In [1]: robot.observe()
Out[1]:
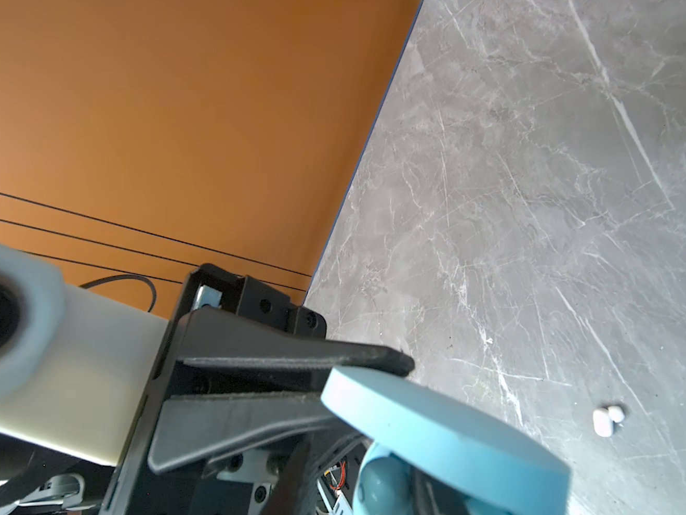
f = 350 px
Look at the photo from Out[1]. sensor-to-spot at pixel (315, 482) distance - 4.2 inches
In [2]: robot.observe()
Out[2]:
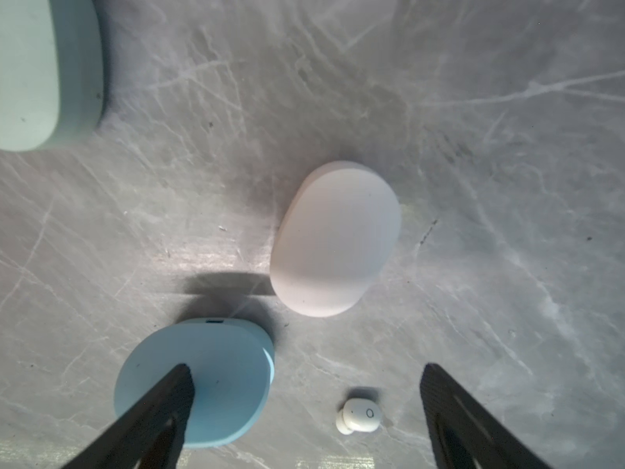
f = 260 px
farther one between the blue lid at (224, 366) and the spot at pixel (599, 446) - the spot at pixel (599, 446)
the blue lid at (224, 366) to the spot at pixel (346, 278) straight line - 2.5 inches
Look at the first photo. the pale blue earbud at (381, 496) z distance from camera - 3.5 inches
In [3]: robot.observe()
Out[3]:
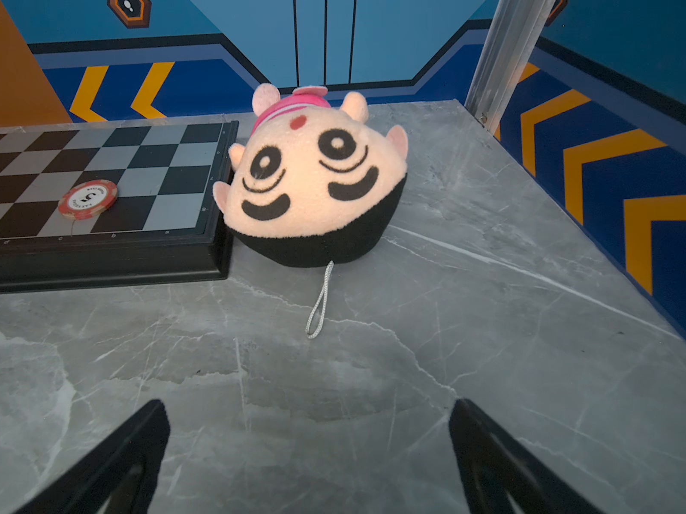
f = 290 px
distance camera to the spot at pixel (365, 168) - 6.4 inches
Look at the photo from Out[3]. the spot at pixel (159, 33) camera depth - 12.5 inches
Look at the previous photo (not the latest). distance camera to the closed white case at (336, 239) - 3.8 inches
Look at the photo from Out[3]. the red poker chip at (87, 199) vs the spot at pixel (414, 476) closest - the spot at pixel (414, 476)
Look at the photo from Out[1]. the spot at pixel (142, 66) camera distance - 21.4 inches
